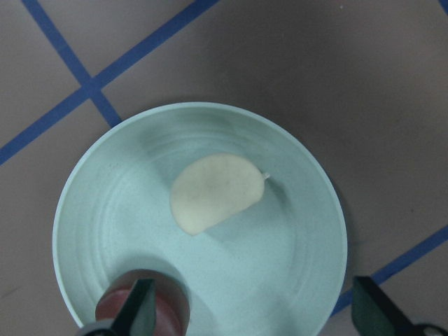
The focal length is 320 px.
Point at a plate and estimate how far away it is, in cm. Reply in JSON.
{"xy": [262, 274], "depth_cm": 24.3}
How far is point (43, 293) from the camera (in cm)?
25.0
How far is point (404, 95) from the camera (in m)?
0.232
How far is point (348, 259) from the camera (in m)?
0.244
